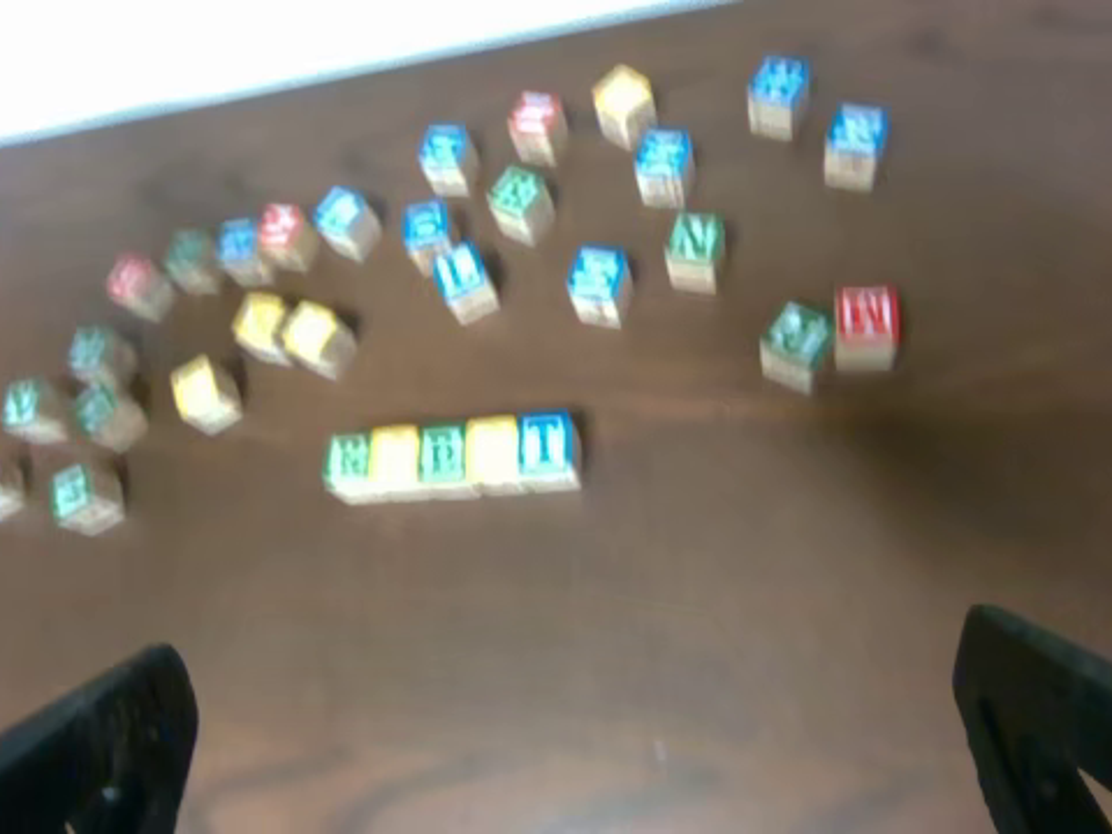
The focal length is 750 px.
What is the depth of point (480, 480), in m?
0.425
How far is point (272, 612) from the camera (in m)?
0.456
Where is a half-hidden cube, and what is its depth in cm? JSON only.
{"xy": [798, 337], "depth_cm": 40.5}
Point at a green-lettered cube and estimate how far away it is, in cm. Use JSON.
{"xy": [86, 501], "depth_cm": 49.3}
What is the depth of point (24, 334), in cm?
61.8
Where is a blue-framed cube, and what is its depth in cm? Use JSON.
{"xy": [860, 126], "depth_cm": 44.8}
